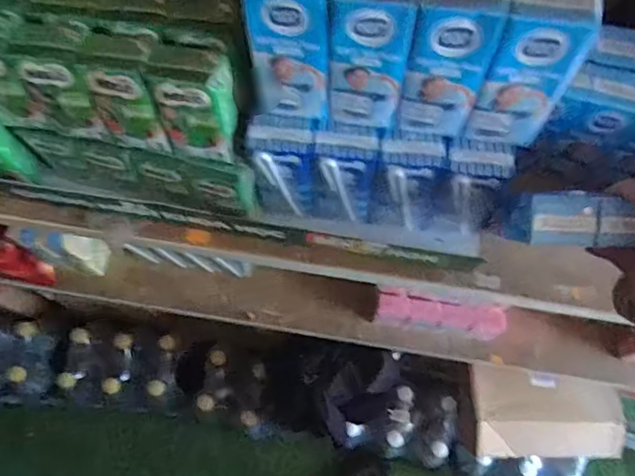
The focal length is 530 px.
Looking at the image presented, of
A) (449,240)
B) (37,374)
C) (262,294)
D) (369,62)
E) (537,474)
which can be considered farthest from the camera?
(37,374)

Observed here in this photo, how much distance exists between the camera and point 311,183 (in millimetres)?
452

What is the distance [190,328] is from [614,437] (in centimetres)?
94.4

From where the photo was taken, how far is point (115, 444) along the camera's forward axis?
4.494ft

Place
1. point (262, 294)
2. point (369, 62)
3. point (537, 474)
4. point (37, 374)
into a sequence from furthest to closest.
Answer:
point (37, 374), point (537, 474), point (262, 294), point (369, 62)

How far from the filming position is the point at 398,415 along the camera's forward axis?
3.441ft

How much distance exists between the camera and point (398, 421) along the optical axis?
41.13 inches

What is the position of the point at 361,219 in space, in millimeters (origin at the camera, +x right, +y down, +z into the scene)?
(42, -17, 500)

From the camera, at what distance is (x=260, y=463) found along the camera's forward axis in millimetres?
1287

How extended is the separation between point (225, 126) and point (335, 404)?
727mm

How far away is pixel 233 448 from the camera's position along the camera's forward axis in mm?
1302

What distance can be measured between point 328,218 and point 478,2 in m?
0.241

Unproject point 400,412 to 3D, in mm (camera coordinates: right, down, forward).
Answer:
(167, 351, 1051)

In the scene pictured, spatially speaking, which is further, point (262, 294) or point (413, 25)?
point (262, 294)

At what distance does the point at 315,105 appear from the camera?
0.398 metres

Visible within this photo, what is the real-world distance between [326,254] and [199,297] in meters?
0.488

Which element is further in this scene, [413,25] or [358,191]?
[358,191]

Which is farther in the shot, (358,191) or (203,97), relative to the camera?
(358,191)

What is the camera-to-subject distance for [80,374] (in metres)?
1.097

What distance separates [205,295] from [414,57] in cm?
67.8

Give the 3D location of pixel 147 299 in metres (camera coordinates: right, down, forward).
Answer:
(-0.298, 0.109, 0.940)

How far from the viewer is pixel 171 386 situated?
111.3cm

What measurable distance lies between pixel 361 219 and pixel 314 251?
0.174 ft
